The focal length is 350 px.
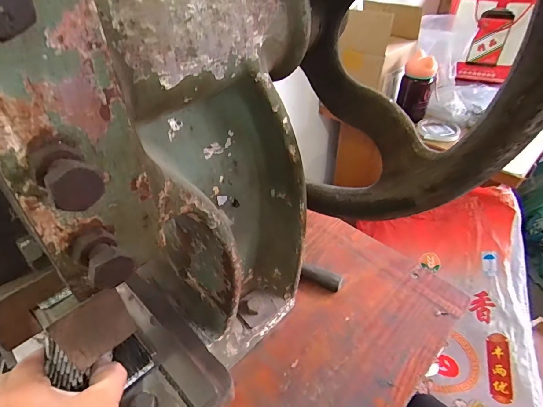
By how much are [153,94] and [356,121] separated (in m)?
0.19

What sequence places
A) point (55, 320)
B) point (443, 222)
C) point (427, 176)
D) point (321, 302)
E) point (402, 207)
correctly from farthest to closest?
point (443, 222) > point (321, 302) > point (402, 207) > point (427, 176) > point (55, 320)

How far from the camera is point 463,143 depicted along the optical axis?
0.837 feet

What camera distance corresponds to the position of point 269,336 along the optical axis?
1.343 ft

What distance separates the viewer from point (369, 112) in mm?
304

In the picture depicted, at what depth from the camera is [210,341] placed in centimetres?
32.3

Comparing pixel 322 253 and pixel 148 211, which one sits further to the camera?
pixel 322 253

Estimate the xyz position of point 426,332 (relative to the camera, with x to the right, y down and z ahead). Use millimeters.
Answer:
(185, 153, 413)

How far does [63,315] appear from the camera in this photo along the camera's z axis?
20.3cm

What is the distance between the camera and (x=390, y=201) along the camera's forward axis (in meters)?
0.32

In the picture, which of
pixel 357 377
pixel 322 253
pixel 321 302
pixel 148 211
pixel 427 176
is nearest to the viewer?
pixel 148 211

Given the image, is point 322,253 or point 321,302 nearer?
point 321,302

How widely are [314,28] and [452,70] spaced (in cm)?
75.7

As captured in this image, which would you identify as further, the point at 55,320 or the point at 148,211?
the point at 55,320

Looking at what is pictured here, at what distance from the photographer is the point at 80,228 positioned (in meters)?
0.15

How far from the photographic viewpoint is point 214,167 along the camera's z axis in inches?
12.14

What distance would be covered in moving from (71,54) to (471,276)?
0.79 m

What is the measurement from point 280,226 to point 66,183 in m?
0.29

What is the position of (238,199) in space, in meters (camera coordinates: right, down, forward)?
(-0.034, -0.004, 0.353)

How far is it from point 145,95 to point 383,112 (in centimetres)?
19.3

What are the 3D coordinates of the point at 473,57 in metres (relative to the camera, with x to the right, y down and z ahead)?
(0.550, -0.397, 0.941)

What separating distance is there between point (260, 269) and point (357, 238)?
0.17 m

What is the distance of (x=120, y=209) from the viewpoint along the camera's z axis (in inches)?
6.38
